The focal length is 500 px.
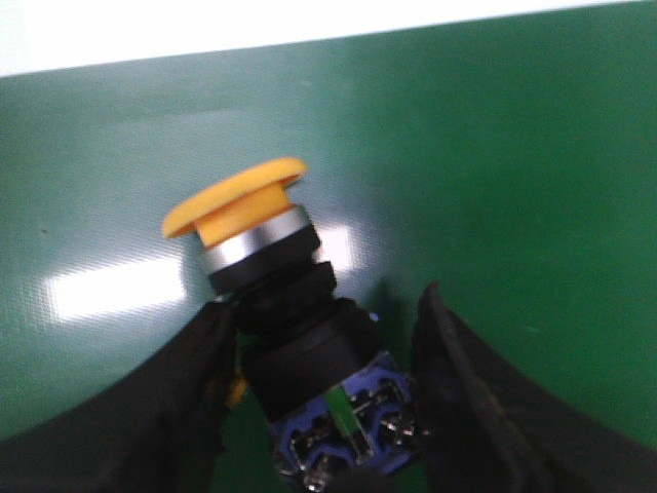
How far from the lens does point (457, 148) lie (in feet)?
0.53

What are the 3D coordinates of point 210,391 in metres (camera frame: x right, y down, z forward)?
(-0.023, 0.033, 0.099)

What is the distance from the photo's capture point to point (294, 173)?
0.415 ft

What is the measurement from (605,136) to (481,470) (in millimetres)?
132

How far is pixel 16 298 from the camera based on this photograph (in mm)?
142

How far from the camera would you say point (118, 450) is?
0.207 feet

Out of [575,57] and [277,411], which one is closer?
[277,411]

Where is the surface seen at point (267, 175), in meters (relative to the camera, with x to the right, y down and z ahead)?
(-0.015, -0.012, 0.121)

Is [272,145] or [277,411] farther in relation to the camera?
[272,145]

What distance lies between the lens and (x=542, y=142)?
6.56 inches

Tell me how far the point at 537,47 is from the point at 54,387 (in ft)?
0.59

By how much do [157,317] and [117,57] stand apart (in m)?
0.08

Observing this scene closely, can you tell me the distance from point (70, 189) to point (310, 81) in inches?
3.05

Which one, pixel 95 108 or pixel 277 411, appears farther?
pixel 95 108

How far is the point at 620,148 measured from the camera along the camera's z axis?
17.0cm

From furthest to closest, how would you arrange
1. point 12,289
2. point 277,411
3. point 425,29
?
point 425,29
point 12,289
point 277,411

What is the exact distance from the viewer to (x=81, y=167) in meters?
0.15

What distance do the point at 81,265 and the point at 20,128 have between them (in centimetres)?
4.3

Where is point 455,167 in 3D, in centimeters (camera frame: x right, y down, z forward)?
(4.0, -1.8, 16.2)

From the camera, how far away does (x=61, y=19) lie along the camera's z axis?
157mm

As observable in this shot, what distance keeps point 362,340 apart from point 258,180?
45 mm

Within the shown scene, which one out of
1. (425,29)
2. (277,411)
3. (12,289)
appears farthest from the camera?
(425,29)

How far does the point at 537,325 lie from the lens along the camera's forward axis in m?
0.16
